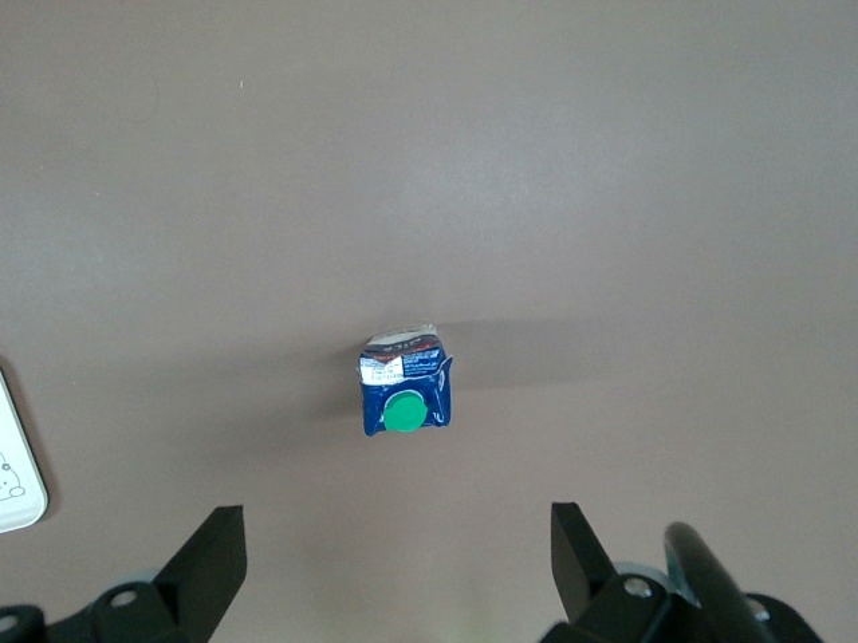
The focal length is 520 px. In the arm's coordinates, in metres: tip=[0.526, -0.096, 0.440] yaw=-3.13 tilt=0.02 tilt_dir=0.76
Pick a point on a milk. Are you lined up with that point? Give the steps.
Milk: pixel (404, 391)
Where the gripper would land: (419, 360)
Offset right in the image: about -0.013 m
Offset up in the image: about -0.025 m
Image right, in the arm's axes = (cos(yaw), sin(yaw)) = (cos(-3.13), sin(-3.13)) = (-1.000, -0.012)
Image up, in the arm's axes = (-sin(yaw), cos(yaw)) = (0.012, -1.000)
Move = offset right * image right + offset up * image up = -0.013 * (-1.000, -0.012) + (-0.025) * (0.012, -1.000) = (0.013, 0.025) m
New position = tip + move = (0.526, -0.096) + (0.013, 0.025) = (0.539, -0.071) m
Length of the move = sqrt(0.013^2 + 0.025^2) = 0.028 m
Lined up (within 0.02 m)? 0.028 >= 0.02, so no
